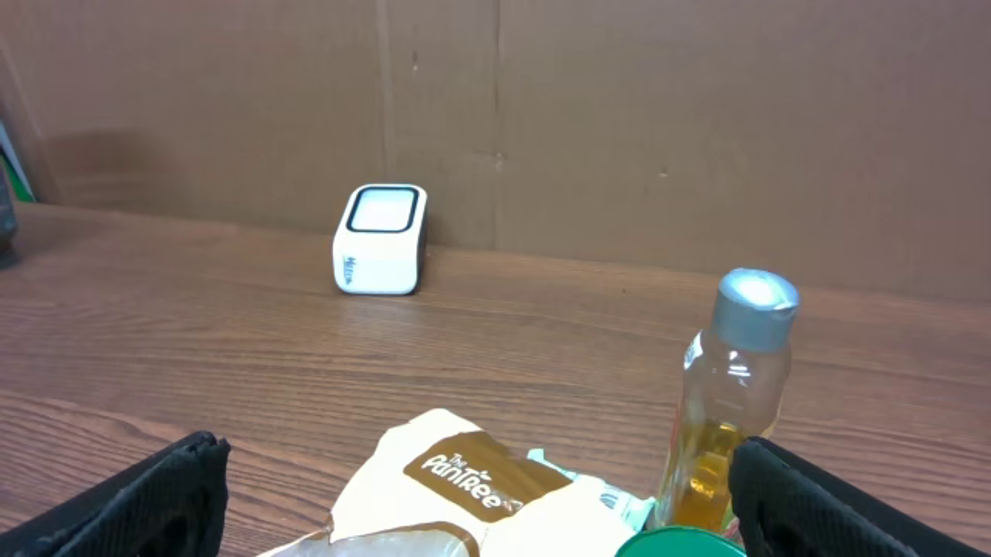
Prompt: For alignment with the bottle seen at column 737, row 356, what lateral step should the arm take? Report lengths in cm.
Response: Right: 10.3 cm.

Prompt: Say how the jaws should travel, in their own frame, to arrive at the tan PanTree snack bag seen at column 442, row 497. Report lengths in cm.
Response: Left: 2.4 cm; down: 12.6 cm; forward: 10.3 cm.

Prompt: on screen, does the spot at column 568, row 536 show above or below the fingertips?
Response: Below.

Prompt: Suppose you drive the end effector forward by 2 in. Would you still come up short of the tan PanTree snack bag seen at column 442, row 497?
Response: Yep.

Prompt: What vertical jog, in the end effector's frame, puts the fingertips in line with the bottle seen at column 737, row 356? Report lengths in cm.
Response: Down: 4.6 cm.

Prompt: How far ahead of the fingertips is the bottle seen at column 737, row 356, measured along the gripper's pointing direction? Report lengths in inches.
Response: 4.1 in.

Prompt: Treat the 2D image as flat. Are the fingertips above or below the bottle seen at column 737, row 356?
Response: Below.

